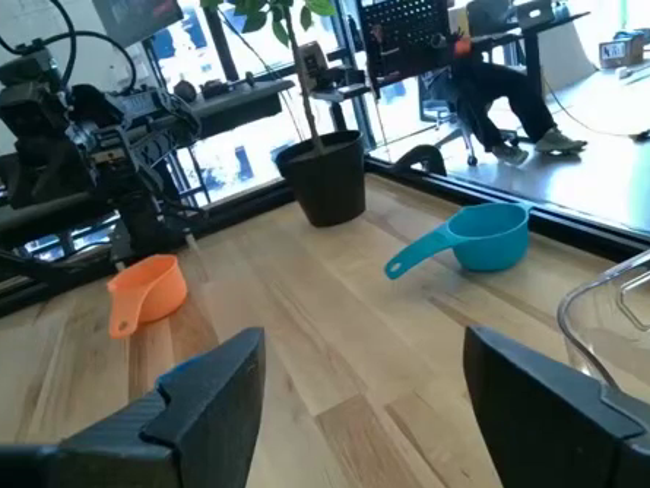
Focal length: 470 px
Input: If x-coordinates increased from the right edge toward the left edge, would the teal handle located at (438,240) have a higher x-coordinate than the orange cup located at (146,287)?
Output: No
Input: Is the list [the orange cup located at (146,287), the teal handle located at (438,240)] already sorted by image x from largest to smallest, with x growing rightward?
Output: No
